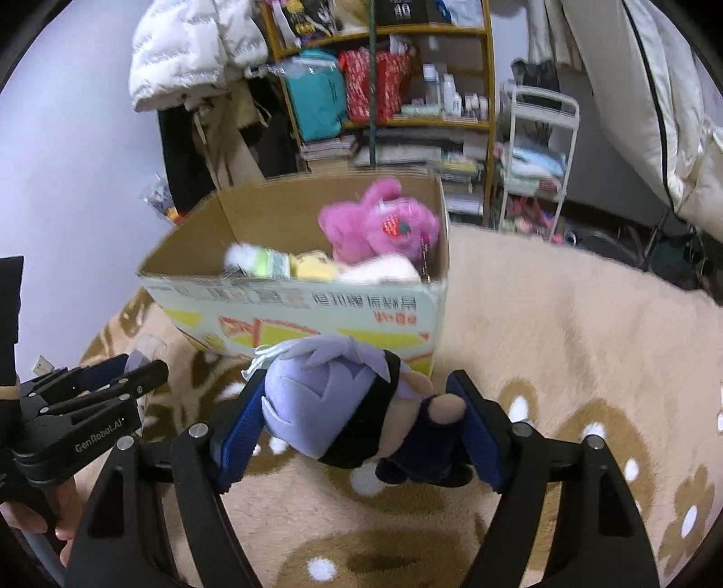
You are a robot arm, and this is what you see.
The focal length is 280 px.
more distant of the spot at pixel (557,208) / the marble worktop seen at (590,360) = Not found
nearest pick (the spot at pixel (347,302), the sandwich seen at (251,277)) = Not found
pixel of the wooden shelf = (444,123)
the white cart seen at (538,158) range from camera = 615 millimeters
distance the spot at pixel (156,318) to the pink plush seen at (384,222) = 343 millimeters
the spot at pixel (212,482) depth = 56 millimeters
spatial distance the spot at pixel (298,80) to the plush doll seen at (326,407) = 941 millimeters
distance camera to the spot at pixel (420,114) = 753 millimeters
